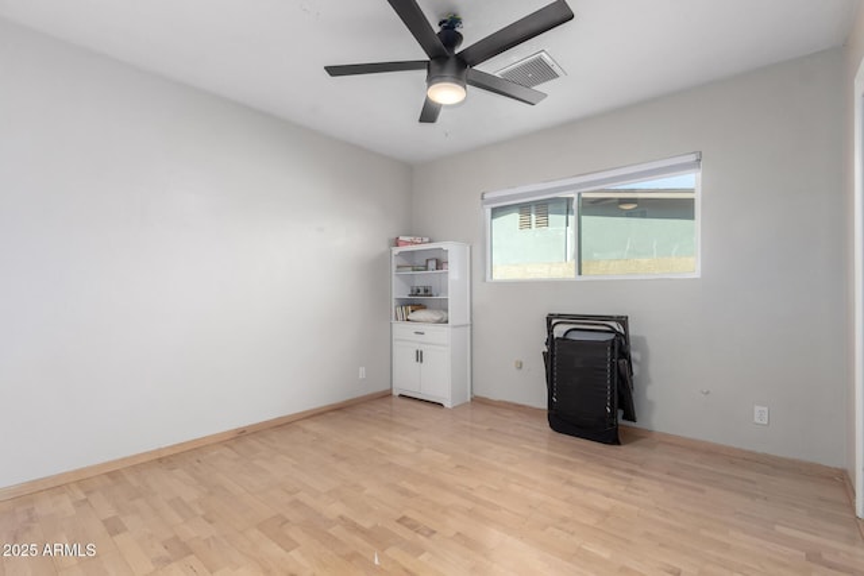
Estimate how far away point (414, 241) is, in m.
4.387
